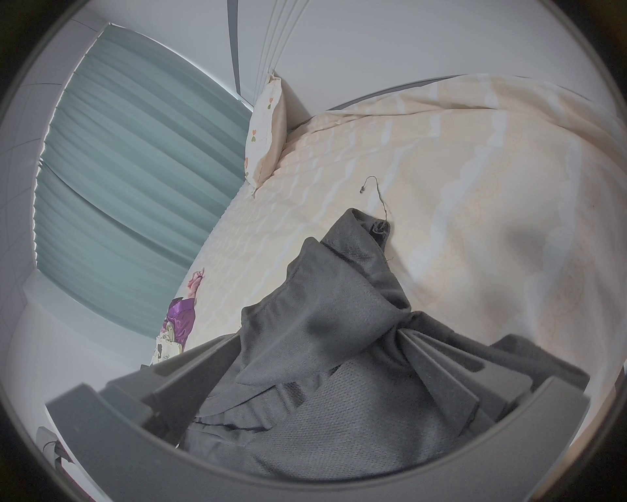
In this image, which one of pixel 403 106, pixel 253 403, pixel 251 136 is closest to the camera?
pixel 253 403

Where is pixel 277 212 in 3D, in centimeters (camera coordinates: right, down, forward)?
(-6.9, -7.5, 32.5)

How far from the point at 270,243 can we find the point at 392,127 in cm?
26.6

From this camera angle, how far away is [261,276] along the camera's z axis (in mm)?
252

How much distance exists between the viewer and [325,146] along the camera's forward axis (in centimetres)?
34.5

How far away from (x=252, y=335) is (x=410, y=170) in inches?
8.78

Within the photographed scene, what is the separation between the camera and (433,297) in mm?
89

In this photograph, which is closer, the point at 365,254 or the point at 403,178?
the point at 365,254

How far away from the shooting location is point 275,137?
501 mm

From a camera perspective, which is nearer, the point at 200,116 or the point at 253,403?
the point at 253,403

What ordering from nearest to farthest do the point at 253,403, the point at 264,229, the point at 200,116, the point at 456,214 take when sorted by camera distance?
1. the point at 456,214
2. the point at 253,403
3. the point at 264,229
4. the point at 200,116

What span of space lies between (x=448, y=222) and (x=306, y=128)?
25.23 inches

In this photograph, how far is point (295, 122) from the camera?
25.96 inches

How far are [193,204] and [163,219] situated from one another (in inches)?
13.91

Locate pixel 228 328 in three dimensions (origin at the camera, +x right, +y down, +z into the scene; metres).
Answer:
(-0.141, 0.130, 0.250)

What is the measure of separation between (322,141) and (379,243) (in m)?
0.375

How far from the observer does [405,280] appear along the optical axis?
109 mm

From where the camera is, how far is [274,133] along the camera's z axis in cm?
49.0

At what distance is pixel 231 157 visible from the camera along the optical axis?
4.223 feet

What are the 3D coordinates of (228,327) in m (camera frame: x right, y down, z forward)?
(-0.142, 0.129, 0.252)

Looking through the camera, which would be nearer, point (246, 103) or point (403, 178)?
point (403, 178)

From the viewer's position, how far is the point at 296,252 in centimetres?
21.4

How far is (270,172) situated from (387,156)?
0.494 m
